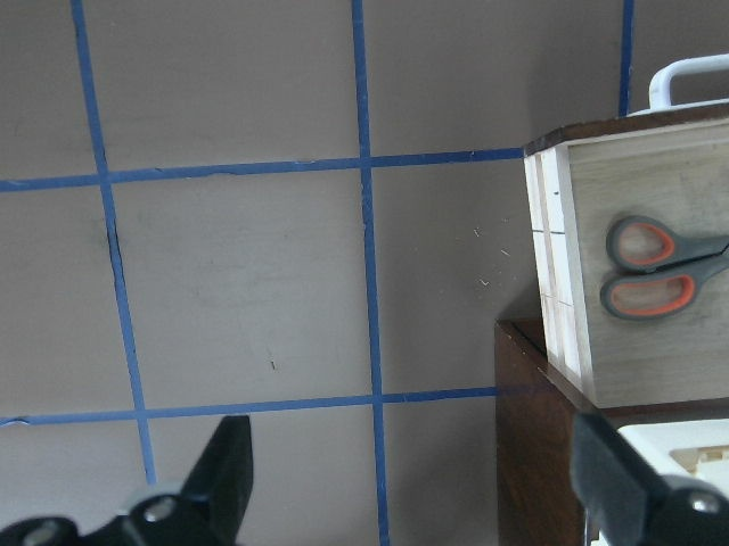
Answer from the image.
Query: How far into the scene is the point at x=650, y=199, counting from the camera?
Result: 15.3 in
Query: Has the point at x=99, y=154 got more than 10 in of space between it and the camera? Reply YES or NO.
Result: YES
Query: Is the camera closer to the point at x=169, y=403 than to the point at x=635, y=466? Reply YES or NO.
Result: NO
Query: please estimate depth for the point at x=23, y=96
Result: 18.2 in
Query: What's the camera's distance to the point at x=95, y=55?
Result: 18.1 in
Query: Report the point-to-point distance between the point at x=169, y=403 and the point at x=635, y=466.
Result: 19.9 in
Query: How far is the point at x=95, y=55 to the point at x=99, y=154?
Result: 3.3 in
